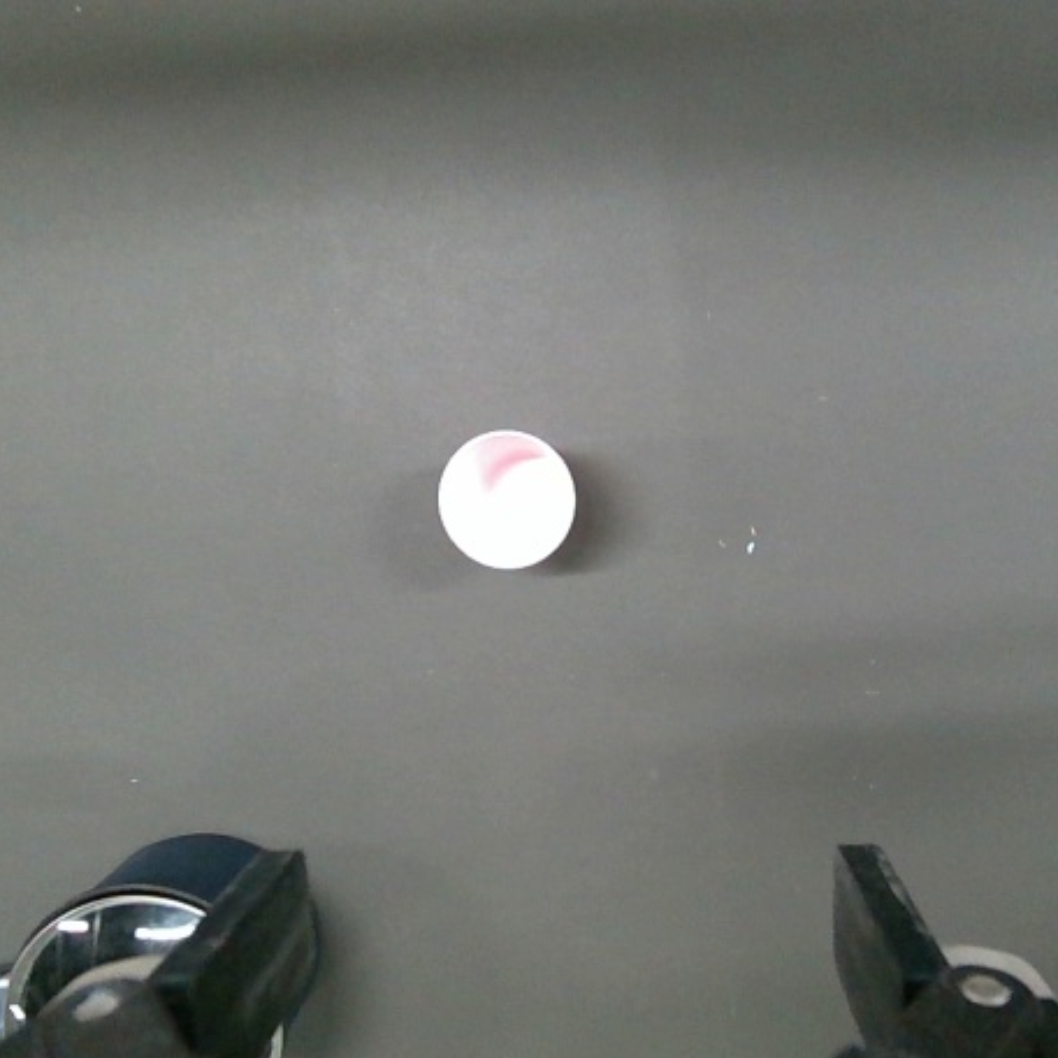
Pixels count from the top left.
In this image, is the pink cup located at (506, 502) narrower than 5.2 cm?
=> No
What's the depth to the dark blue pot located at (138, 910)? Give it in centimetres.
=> Maybe 55.3 cm.
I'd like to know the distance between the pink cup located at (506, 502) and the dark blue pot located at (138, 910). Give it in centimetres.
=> I'd say 34.5 cm.
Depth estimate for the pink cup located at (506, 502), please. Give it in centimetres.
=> 51.8 cm or so.
